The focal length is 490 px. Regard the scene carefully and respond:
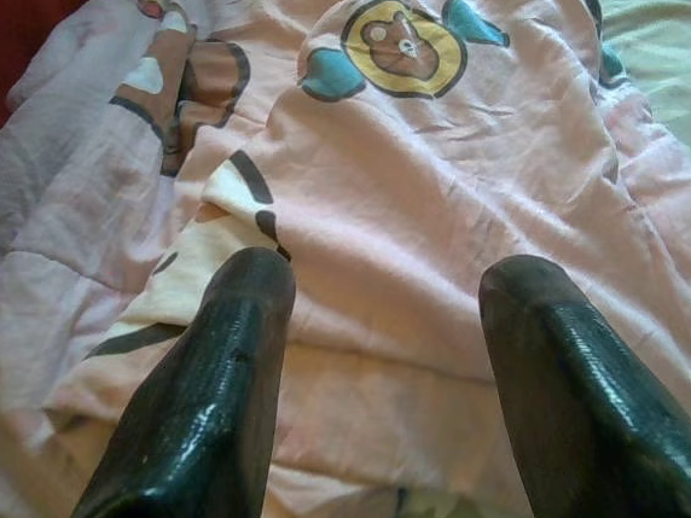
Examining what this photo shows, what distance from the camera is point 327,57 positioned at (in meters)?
0.288

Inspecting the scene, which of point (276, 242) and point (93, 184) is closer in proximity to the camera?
point (276, 242)

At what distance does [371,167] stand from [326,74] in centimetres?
6.8

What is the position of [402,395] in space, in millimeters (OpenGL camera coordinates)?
(26, -62, -222)

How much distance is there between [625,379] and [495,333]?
0.122 feet

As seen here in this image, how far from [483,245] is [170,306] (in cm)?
15.7

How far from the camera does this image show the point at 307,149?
273 mm

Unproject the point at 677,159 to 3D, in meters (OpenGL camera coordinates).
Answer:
(0.186, 0.056, -0.266)

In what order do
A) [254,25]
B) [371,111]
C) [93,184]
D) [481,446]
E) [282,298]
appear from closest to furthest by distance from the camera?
1. [282,298]
2. [481,446]
3. [371,111]
4. [93,184]
5. [254,25]

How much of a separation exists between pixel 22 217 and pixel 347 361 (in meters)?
0.228

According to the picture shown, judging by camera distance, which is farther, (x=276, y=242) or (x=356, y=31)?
(x=356, y=31)

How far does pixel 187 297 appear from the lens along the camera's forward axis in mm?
241

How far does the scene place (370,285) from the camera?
0.229 meters

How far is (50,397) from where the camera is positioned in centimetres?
22.8

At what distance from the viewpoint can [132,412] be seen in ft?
0.201

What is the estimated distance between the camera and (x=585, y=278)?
0.774 feet

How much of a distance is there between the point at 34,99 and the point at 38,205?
9.3 cm

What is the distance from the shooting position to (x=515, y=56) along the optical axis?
0.993 ft

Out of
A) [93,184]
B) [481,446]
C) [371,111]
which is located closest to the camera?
[481,446]

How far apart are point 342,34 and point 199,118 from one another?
0.141 m

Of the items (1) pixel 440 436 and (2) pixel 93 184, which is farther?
(2) pixel 93 184

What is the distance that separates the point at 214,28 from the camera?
18.04 inches

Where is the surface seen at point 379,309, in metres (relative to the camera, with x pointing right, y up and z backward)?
(0.016, -0.024, -0.226)
